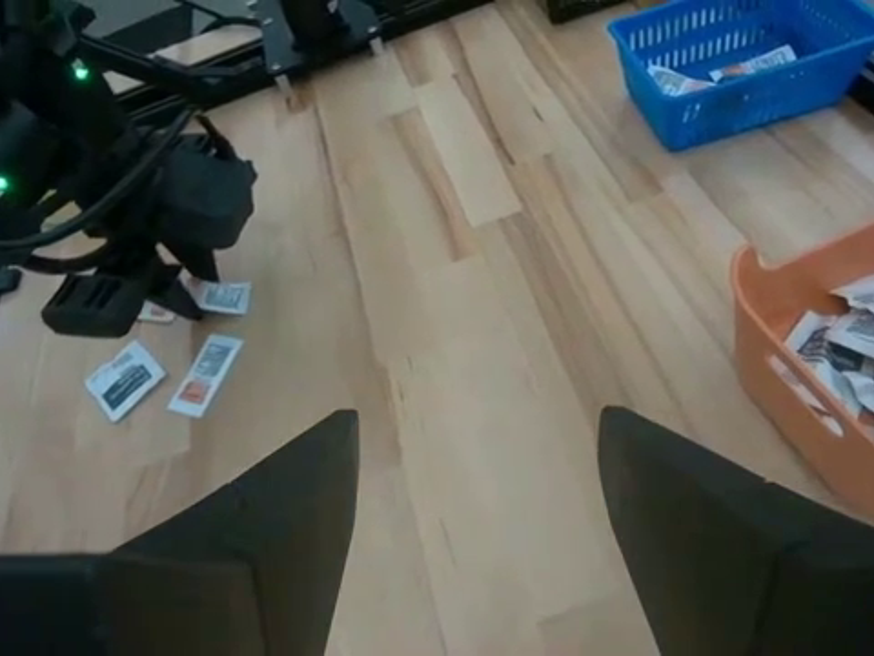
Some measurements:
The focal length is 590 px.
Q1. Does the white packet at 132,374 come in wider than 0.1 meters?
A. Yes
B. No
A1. B

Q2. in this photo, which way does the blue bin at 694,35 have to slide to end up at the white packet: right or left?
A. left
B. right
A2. A

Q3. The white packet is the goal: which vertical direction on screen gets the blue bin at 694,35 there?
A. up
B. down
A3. B

